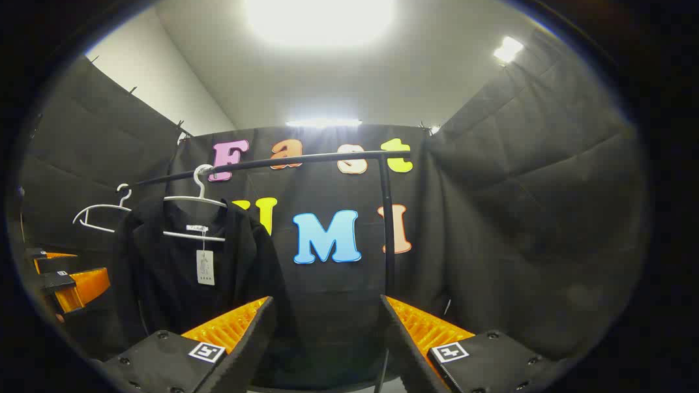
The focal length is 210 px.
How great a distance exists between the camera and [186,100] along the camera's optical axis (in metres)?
1.461

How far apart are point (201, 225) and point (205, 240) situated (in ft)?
0.170

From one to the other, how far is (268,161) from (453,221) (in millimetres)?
934

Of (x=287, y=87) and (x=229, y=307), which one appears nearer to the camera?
(x=229, y=307)

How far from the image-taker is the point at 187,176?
0.420 meters

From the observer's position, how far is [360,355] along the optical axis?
2.700 feet

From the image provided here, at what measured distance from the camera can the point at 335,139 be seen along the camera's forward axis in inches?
51.26

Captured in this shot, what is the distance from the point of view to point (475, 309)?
2.251 feet

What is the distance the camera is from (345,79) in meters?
1.980

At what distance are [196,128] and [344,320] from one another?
2402 mm

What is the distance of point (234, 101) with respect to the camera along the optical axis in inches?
80.95

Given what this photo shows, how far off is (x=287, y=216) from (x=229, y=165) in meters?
0.676

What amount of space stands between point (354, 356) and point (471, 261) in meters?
0.831

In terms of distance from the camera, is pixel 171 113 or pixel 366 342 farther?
pixel 171 113

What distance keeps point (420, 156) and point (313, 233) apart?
0.860 meters

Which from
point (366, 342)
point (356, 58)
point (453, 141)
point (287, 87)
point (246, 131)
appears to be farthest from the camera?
point (287, 87)

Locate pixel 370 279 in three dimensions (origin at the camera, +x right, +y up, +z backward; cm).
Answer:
(11.6, -47.4, -98.5)

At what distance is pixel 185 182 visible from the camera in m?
1.000

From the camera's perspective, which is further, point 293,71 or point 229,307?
point 293,71

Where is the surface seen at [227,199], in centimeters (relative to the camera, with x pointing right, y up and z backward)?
(-69.2, -0.6, -105.3)

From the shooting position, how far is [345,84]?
80.82 inches

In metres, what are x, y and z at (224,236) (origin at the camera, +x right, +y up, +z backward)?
(-0.293, -0.103, -0.421)

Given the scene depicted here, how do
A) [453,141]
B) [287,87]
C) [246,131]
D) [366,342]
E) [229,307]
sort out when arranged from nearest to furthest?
1. [229,307]
2. [366,342]
3. [453,141]
4. [246,131]
5. [287,87]
